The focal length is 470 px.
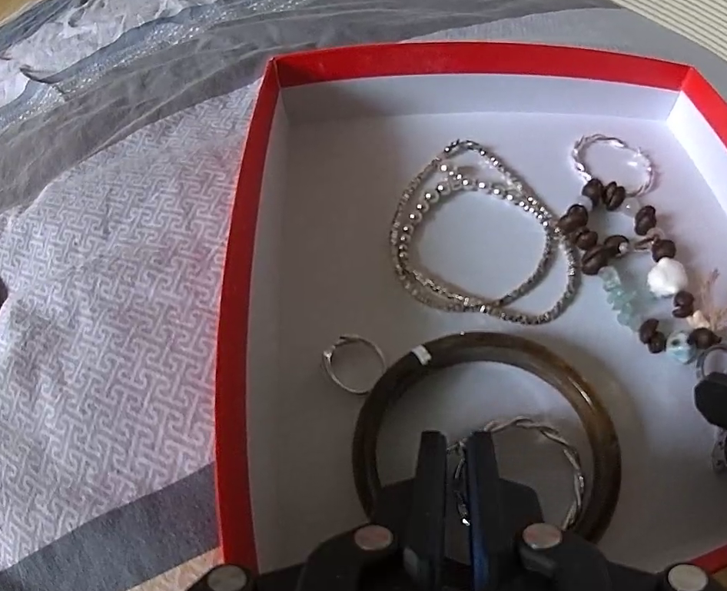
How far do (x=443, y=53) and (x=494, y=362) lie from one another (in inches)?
5.30

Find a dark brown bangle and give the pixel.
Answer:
(604, 420)

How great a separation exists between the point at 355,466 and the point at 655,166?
18.9 cm

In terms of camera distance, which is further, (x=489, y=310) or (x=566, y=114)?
(x=566, y=114)

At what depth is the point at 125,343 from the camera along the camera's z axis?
15.3cm

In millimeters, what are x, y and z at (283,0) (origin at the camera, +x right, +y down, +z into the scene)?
(-85, -268, 369)

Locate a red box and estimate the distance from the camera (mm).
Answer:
(238, 295), 126 mm

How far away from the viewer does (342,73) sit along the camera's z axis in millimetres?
190

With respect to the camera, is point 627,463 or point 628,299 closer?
point 627,463

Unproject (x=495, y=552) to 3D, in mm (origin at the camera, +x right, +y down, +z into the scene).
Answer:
(22, 45, 71)

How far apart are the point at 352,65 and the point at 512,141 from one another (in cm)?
7.9

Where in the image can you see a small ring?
(352, 361)

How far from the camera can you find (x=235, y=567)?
0.240 feet

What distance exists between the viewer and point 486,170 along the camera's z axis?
0.617 feet

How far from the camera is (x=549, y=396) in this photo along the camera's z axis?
13.2cm

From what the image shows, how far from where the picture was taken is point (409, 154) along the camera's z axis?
0.195 meters

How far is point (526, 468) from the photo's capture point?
0.397 feet

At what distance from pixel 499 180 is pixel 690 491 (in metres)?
0.139

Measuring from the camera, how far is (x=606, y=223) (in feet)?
0.549

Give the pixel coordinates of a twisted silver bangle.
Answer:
[542,429]

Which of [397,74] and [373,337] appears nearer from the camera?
[373,337]
